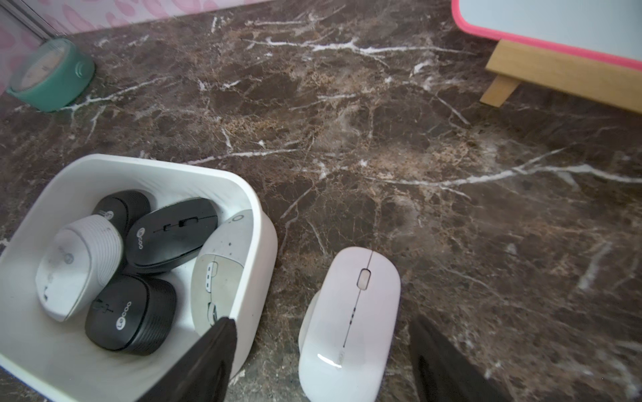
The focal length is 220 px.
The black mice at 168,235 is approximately 2.3 inches in width.
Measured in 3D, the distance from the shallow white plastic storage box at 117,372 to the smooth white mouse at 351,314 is 7.5 inches.
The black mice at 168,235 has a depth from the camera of 8.5 inches.
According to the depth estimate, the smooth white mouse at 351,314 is 6.2 inches from the camera.
